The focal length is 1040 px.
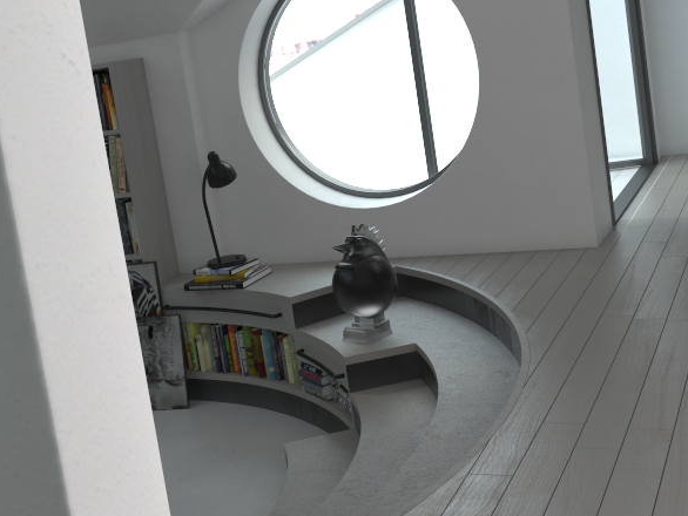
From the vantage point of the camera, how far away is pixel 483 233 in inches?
228

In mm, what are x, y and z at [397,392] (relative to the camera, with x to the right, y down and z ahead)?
(241, 612, 4862)

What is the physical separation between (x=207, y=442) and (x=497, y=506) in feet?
9.56

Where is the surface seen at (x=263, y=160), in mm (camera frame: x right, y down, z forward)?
(-483, -588, 6208)

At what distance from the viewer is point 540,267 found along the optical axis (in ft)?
17.5

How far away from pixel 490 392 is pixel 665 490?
140cm

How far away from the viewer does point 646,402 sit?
11.2 ft

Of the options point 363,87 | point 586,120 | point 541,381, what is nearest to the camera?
point 541,381

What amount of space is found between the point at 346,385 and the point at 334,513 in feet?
4.15

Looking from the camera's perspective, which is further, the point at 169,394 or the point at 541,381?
the point at 169,394

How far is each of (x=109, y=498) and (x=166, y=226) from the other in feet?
17.6

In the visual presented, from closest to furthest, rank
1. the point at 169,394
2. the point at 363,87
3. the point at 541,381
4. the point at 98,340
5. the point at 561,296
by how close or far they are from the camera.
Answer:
1. the point at 98,340
2. the point at 541,381
3. the point at 561,296
4. the point at 169,394
5. the point at 363,87

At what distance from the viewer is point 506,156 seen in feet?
18.5

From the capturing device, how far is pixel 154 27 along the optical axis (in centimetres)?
604

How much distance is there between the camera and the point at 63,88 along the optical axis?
40.4 inches

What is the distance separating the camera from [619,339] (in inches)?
160

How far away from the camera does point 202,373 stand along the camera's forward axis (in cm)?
616

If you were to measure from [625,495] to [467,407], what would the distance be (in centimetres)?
128

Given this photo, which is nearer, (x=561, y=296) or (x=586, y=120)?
(x=561, y=296)

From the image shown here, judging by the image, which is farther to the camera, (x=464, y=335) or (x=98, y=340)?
(x=464, y=335)

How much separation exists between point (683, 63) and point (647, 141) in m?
0.73

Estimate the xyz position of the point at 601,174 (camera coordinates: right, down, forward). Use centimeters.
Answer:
(142, -47, 585)

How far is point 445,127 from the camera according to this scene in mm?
42652
